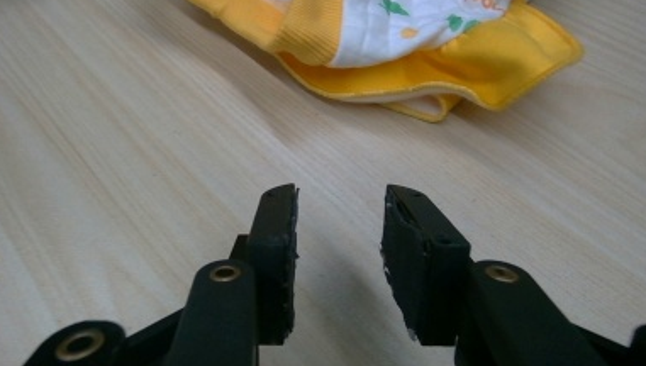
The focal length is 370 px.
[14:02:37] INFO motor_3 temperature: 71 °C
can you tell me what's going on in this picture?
a black two-fingered gripper is open over a pale wood-grain surface, with a yellow and white piece of fabric with a colourful print lying at the top.
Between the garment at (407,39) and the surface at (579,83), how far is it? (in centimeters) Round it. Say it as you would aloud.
nine centimetres
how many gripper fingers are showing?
two
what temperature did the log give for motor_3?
the log gave 71 °C for motor_3.
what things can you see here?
yellow and white cloth item, wooden surface, black gripper
